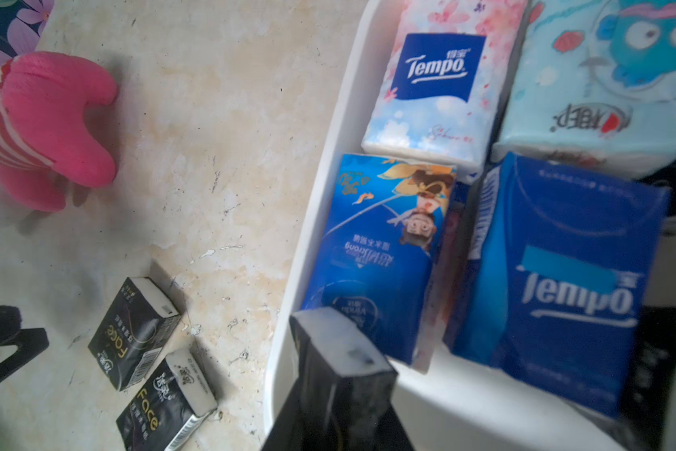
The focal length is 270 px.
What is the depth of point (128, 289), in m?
0.20
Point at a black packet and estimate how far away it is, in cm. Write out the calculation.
Location: (140, 321)
Edge pixels: (104, 317), (160, 350)
Size in pixels = √((160 - 104)² + (350 - 317)²) = 65 px
Physical size ≈ 4.8 cm
Depth = focal length × physical size / size in pixels = 270 × 4.8 / 65 = 19.9 cm
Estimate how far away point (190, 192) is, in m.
0.23
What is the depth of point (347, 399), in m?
0.06
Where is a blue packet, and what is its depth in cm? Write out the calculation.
Location: (564, 244)
Edge pixels: (528, 383), (582, 169)
Size in pixels = √((582 - 528)² + (383 - 169)²) = 221 px
Physical size ≈ 7.0 cm
Depth = focal length × physical size / size in pixels = 270 × 7.0 / 221 = 8.6 cm
